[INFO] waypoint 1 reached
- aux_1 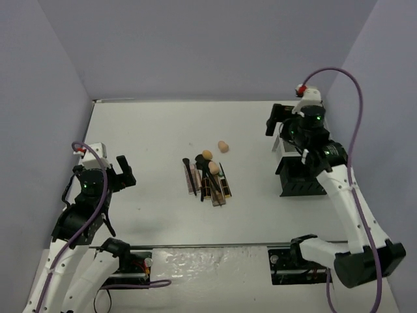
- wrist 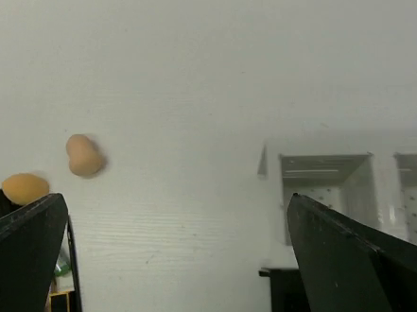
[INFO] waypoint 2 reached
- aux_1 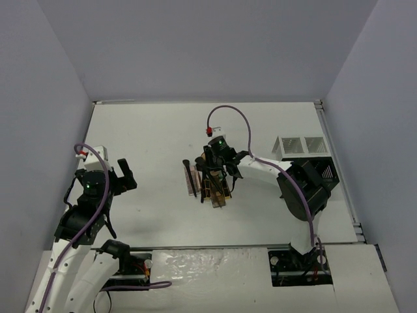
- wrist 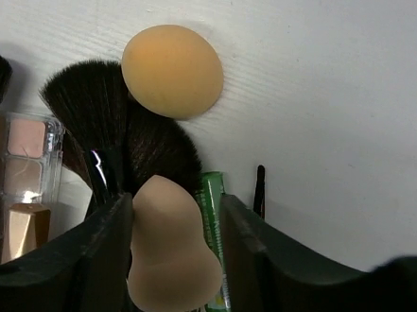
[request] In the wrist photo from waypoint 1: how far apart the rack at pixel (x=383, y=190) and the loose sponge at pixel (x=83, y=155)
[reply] 0.316 metres
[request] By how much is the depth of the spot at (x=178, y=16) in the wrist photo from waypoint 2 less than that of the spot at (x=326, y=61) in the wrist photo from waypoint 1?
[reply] 0.306 metres
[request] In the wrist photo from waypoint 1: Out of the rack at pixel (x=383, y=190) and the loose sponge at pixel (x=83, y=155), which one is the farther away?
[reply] the loose sponge
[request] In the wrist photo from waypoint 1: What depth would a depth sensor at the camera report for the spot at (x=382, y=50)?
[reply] 0.486 metres
